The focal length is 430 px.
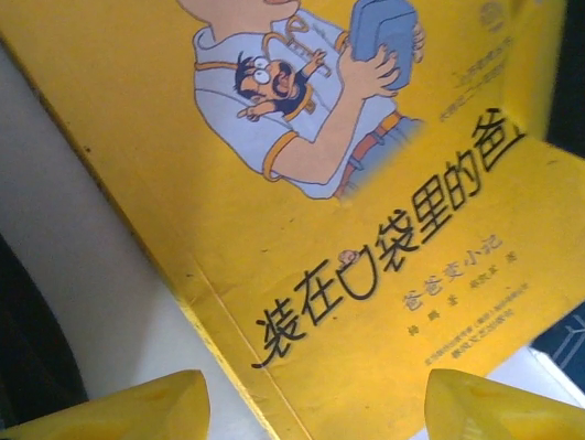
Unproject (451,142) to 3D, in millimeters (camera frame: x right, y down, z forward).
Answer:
(51, -25, 137)

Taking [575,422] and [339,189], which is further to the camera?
[339,189]

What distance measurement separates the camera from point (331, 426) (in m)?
0.137

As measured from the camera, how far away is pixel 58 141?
116 millimetres

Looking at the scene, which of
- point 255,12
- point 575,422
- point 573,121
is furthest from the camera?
point 255,12

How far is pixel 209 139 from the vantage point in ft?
0.388

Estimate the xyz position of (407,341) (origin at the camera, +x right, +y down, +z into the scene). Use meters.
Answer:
(0.038, 0.040, 0.141)

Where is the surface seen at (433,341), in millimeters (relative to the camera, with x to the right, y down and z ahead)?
(48, 41, 143)

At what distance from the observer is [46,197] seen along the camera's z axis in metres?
0.118

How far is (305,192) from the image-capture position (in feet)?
0.414

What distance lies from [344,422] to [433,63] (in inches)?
4.61

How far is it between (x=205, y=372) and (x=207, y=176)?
0.060 metres

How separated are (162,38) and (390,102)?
0.066 metres

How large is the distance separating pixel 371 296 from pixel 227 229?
0.050 m

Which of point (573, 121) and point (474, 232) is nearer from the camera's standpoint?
point (573, 121)

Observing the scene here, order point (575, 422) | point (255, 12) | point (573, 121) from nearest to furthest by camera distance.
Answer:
point (575, 422) → point (573, 121) → point (255, 12)

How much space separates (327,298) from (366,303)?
0.013m

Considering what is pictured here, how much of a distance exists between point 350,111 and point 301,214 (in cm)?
3.3

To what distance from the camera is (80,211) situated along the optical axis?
0.120m

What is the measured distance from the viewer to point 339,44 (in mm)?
124

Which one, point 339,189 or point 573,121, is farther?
point 339,189

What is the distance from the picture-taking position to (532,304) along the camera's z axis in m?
0.154

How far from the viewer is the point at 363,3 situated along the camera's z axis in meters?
0.125
